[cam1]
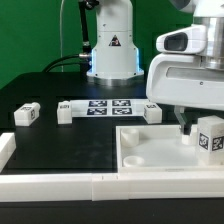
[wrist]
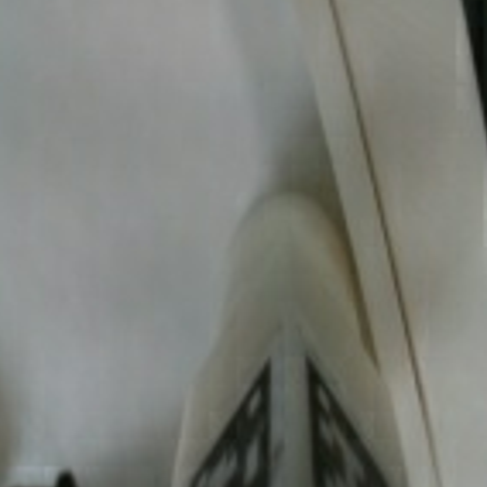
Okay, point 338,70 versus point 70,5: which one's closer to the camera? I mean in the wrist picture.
point 338,70
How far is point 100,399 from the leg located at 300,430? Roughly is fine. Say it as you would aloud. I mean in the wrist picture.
nine centimetres
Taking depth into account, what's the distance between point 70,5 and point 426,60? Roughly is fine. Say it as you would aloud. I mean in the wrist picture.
eight centimetres
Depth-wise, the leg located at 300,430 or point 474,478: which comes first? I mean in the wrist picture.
the leg located at 300,430
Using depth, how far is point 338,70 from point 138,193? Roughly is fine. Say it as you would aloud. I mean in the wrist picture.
six centimetres
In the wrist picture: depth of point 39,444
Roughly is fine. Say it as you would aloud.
fifteen centimetres
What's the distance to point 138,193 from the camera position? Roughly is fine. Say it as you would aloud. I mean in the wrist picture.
fourteen centimetres
